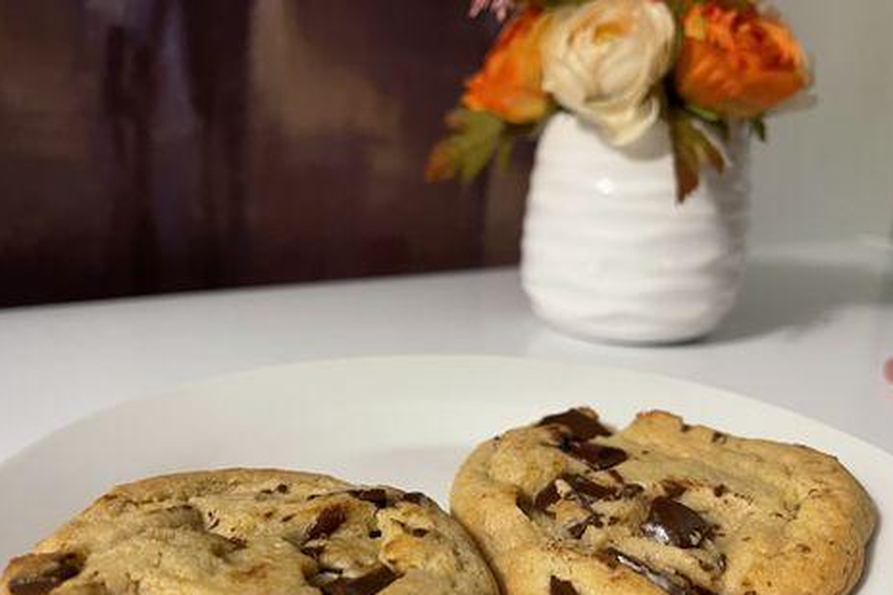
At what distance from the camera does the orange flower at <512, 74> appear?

541 millimeters

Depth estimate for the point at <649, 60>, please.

502 millimeters

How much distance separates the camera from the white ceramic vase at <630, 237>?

549 millimeters

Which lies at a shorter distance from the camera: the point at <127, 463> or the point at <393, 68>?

The point at <127, 463>

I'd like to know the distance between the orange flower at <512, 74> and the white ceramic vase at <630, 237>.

66 millimeters

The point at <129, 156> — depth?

586 millimeters

